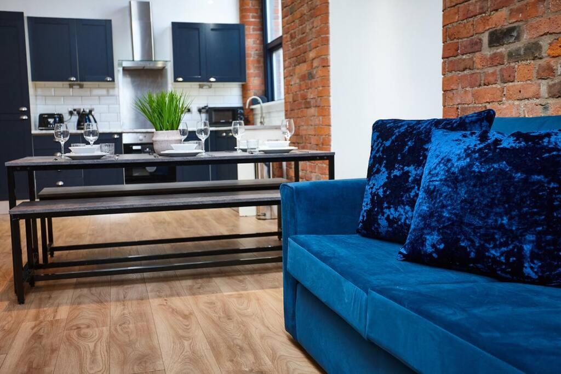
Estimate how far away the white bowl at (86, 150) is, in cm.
312.3
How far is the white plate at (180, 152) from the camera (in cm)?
320.5
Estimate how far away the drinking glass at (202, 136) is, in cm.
335.7
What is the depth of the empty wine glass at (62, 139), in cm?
321.9
